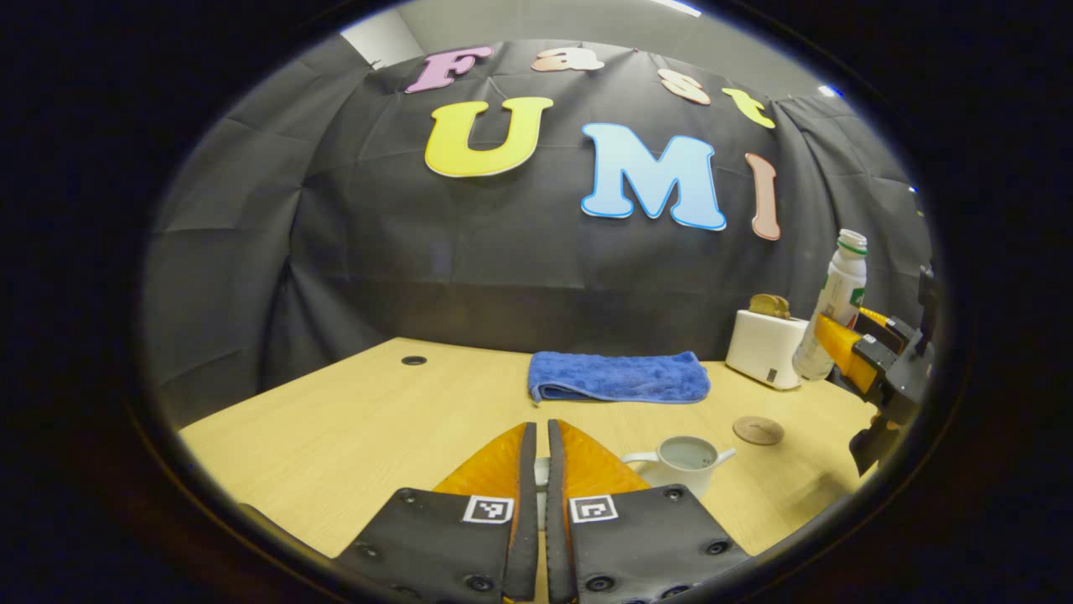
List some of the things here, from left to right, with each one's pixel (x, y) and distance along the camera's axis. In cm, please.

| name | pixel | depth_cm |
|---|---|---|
| yellow letter | [448, 152] | 58.1 |
| blue towel | [681, 378] | 48.1 |
| blue letter | [684, 162] | 57.7 |
| white mug | [690, 461] | 20.5 |

